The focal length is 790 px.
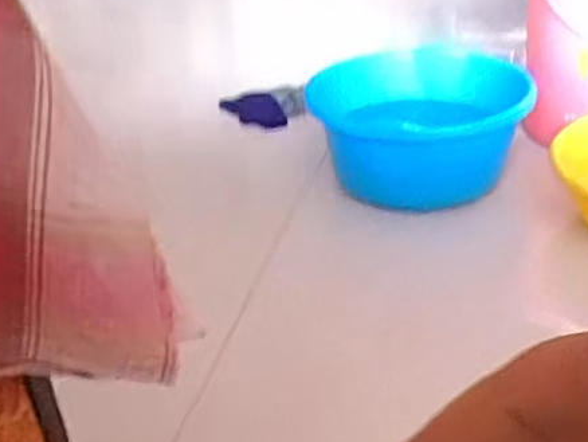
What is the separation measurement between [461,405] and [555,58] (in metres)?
0.905

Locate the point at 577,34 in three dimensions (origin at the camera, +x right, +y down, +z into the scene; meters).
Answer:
(0.447, -0.294, 1.217)

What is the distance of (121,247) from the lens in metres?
0.362

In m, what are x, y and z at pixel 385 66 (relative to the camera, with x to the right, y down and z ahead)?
(0.158, -0.264, 1.346)

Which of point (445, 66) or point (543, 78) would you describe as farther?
point (445, 66)

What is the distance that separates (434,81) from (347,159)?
333 millimetres

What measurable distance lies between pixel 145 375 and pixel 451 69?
1132 mm

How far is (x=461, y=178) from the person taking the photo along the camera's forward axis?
1.168 m

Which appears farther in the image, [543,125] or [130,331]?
[543,125]

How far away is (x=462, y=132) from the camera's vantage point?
1100mm

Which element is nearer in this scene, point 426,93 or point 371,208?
point 371,208

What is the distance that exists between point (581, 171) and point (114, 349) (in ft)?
3.208

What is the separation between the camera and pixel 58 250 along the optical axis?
1.145ft

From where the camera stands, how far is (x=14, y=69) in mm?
331

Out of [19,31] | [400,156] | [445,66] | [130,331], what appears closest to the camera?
[19,31]

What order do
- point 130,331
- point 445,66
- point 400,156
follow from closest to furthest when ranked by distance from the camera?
1. point 130,331
2. point 400,156
3. point 445,66

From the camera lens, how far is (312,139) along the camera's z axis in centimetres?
159.3

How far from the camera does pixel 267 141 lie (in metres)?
1.546

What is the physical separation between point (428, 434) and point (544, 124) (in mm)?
900

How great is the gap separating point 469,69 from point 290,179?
422 mm

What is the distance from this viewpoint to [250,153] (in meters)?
1.536

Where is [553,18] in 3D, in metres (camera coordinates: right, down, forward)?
(0.410, -0.320, 1.224)

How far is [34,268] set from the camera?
35.5 centimetres
